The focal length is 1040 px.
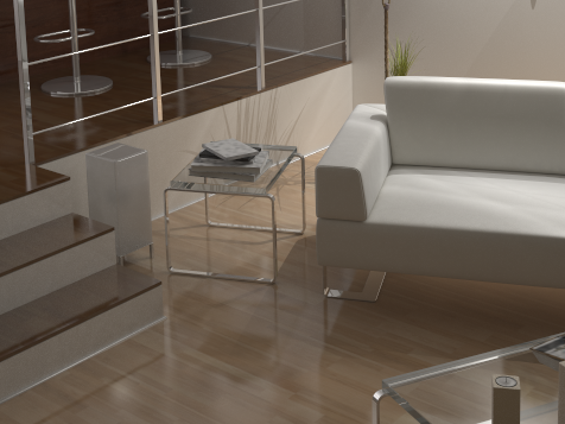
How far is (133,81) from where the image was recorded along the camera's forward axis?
561cm

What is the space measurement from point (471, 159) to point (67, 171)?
5.55 ft

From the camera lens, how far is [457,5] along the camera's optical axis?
5.42 m

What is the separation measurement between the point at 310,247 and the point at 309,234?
0.49 ft

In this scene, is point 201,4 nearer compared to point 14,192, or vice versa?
point 14,192

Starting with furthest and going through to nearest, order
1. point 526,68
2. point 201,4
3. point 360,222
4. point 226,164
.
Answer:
point 201,4 > point 526,68 > point 226,164 > point 360,222

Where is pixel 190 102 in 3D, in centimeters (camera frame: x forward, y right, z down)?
(517, -46, -54)

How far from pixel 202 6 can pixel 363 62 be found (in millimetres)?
1260

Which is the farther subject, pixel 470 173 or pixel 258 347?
pixel 470 173

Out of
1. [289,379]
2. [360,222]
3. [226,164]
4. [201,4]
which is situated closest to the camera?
[289,379]

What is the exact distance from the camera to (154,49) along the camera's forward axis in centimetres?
473

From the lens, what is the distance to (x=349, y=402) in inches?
137

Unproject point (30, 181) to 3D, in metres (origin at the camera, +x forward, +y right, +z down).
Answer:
(4.11, -1.00, -0.12)

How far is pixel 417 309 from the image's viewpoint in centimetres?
408

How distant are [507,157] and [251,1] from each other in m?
2.51

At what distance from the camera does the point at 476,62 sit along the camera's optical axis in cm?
546

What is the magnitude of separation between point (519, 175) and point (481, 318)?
24.5 inches

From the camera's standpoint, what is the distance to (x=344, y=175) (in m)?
3.83

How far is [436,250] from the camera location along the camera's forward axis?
3.84 meters

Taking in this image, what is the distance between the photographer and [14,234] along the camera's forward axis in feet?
13.1

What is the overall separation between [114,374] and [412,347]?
40.7 inches

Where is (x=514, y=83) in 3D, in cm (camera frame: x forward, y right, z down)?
(427, 93, -52)
